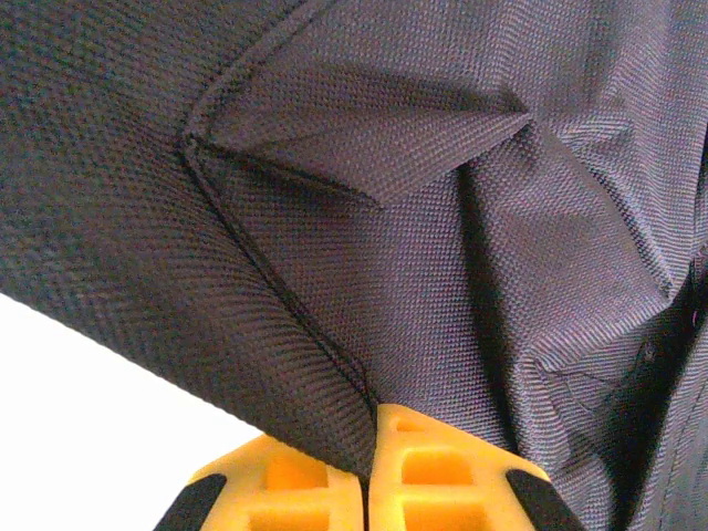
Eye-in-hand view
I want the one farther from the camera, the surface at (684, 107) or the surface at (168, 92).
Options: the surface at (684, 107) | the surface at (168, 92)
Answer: the surface at (684, 107)
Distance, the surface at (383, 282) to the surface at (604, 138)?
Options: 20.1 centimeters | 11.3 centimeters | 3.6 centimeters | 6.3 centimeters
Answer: 6.3 centimeters
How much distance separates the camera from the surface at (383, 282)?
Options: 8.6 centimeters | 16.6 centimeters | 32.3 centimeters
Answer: 8.6 centimeters
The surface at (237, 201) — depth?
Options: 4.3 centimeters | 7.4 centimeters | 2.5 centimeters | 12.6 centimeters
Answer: 7.4 centimeters
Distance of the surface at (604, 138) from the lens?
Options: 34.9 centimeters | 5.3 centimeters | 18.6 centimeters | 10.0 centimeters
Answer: 10.0 centimeters
